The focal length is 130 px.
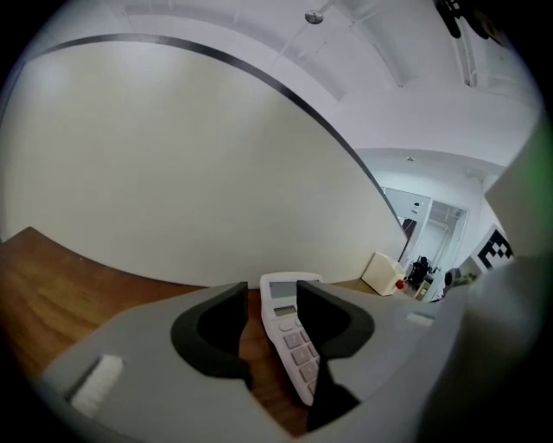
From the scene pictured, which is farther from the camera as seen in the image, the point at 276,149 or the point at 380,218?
the point at 380,218

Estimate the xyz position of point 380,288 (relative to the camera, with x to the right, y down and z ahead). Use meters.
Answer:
(0.329, 0.214, 0.307)

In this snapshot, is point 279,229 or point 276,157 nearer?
point 276,157

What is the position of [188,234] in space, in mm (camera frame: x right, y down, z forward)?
(-88, 17, 122)

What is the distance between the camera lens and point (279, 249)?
0.180 metres

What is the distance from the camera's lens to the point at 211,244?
135mm

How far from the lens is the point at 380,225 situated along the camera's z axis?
13.30 inches

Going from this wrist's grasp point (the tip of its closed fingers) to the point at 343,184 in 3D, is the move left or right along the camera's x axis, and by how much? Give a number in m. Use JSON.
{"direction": "right", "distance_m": 0.112}

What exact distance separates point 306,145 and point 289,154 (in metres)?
0.030

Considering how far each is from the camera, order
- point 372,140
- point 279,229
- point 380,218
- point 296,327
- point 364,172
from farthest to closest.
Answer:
1. point 372,140
2. point 380,218
3. point 364,172
4. point 279,229
5. point 296,327

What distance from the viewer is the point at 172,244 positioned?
11.5cm

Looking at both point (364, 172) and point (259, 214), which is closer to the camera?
point (259, 214)

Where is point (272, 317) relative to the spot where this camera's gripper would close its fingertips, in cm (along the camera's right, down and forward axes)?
(-0.9, 4.7, 0.5)

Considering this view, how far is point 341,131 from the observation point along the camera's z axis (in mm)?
2202

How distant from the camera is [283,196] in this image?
160 mm

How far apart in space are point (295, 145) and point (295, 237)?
0.123 meters

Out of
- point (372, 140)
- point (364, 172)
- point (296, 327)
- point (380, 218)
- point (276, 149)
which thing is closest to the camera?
point (296, 327)

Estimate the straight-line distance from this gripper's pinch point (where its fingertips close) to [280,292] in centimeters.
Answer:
4.7

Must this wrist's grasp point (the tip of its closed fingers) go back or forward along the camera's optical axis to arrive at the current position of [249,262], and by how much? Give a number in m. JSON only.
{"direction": "forward", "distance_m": 0.053}

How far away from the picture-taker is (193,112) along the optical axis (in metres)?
0.091

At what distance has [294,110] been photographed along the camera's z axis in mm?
132

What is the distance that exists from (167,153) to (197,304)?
126 mm

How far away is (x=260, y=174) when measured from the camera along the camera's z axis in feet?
0.455

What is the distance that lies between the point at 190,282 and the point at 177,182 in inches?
4.55

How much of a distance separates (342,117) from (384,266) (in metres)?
3.192

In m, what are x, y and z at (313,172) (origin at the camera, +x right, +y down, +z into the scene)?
(0.054, -0.064, 0.170)
